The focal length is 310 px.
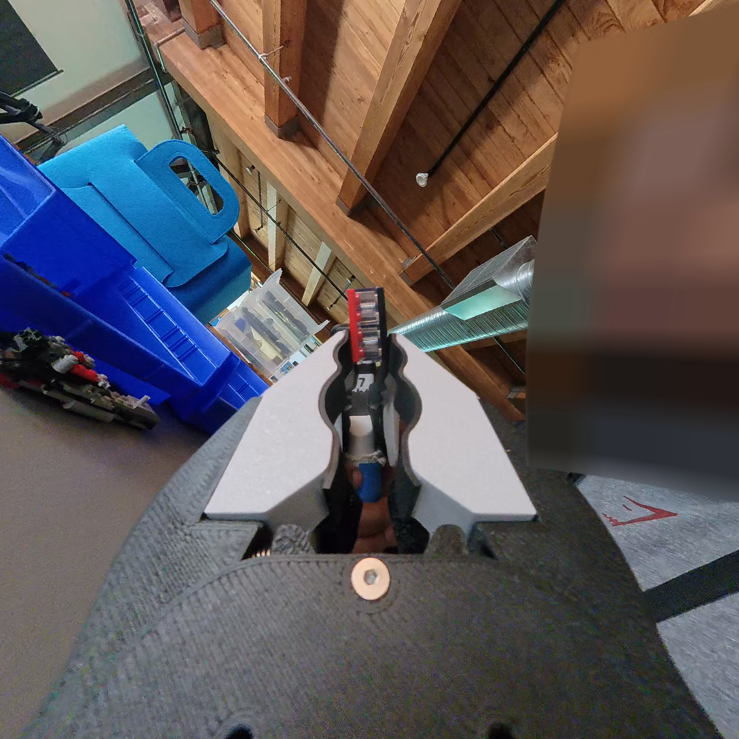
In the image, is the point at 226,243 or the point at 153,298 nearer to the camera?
the point at 153,298

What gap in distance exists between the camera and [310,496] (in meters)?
0.068

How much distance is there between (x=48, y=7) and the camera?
2.899m

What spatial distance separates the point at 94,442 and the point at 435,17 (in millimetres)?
2843

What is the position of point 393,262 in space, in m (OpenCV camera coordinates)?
(0.322, -1.451, 4.211)

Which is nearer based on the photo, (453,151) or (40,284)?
(40,284)

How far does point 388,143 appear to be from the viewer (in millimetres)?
3021

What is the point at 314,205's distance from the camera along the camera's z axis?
3950 millimetres

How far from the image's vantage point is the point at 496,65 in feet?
6.823

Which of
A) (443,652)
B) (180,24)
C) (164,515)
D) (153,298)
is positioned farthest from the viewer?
(180,24)

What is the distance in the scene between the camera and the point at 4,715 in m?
0.080

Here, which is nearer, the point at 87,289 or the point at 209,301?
the point at 87,289

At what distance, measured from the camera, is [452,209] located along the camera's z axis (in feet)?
10.403

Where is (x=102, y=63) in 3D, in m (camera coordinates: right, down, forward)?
(-3.058, -3.508, 3.557)

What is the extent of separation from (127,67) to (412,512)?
6004 mm

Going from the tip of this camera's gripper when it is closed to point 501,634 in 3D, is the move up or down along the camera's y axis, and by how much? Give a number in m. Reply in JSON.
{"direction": "down", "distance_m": 0.054}

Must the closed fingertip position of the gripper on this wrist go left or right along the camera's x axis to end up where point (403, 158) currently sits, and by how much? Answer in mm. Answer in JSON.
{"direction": "right", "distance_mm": 346}

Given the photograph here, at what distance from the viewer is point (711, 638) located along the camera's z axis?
0.514ft

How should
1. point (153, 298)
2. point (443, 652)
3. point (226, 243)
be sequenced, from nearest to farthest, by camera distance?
point (443, 652) < point (153, 298) < point (226, 243)

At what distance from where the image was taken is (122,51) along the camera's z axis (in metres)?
3.608

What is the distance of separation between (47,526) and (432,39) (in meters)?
3.030

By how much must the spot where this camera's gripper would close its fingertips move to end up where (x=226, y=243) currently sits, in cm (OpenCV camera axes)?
(-28.0, -22.9, 45.3)

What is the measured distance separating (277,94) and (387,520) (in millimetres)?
4399

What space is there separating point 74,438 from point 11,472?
0.199 ft

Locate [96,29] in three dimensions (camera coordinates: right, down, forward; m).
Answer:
(-2.894, -3.609, 3.290)

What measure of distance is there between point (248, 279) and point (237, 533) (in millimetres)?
787

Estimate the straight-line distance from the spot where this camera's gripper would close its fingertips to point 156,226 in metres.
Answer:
0.610
